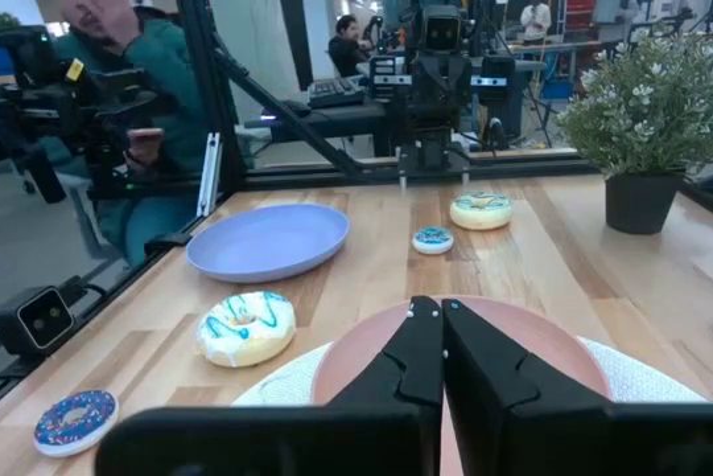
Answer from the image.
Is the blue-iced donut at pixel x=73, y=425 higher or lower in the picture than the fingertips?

In the picture, the blue-iced donut at pixel x=73, y=425 appears lower than the fingertips.

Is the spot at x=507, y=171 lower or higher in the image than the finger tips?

The spot at x=507, y=171 is higher in the image.

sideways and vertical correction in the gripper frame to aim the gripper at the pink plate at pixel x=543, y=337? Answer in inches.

In gripper coordinates, pointing the fingers straight at the pink plate at pixel x=543, y=337 calls for a shift of 4.0 in right and 5.1 in down.

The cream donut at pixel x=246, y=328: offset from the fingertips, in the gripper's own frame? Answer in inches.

It's 5.3 in left, 5.3 in down and 8.2 in forward.

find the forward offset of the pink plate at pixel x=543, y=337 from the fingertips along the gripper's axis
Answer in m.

Around 0.188 m to go.

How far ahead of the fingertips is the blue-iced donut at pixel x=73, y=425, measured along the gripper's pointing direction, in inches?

5.1 in.

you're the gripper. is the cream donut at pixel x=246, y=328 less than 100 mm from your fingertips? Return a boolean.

false

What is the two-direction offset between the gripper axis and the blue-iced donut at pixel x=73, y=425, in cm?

Move 23.1 cm left and 16.2 cm down.

